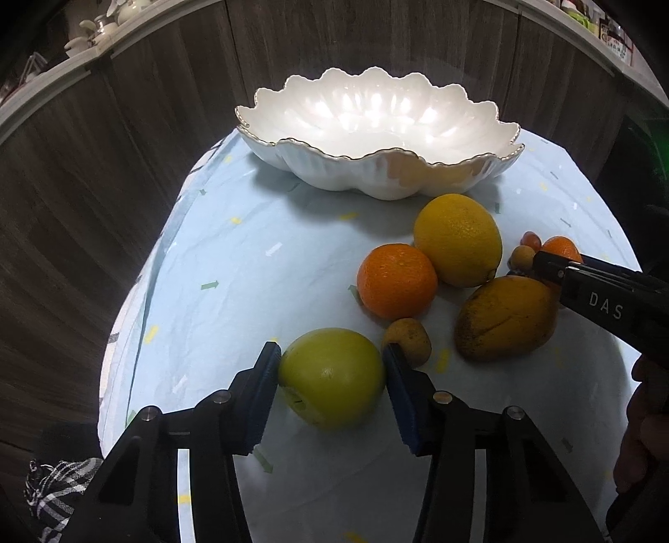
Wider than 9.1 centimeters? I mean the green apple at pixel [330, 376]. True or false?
False.
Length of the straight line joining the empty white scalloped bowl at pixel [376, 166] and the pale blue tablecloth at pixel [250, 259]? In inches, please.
Just about 4.2 inches.
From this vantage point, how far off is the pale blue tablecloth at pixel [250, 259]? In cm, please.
17.7 centimeters.
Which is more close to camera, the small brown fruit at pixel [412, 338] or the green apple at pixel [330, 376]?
Closer: the green apple
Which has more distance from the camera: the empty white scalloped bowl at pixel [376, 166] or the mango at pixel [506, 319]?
The empty white scalloped bowl is more distant.
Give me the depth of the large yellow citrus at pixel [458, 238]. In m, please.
The camera is 0.126 meters from the large yellow citrus at pixel [458, 238].
